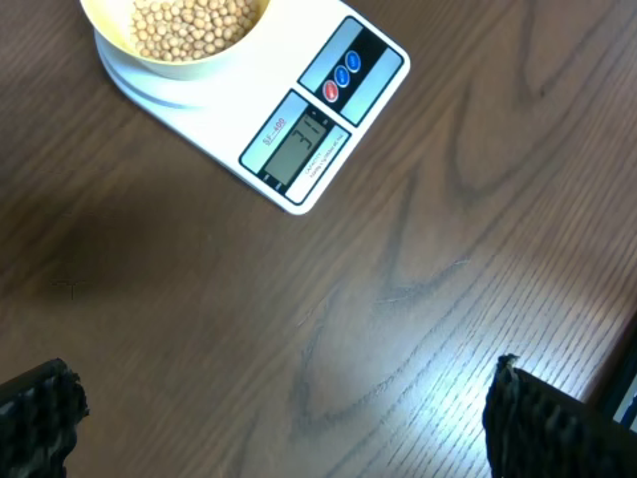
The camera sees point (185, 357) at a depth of 301 mm.
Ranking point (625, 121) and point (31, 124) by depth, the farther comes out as point (625, 121).
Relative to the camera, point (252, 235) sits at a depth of 318 mm.
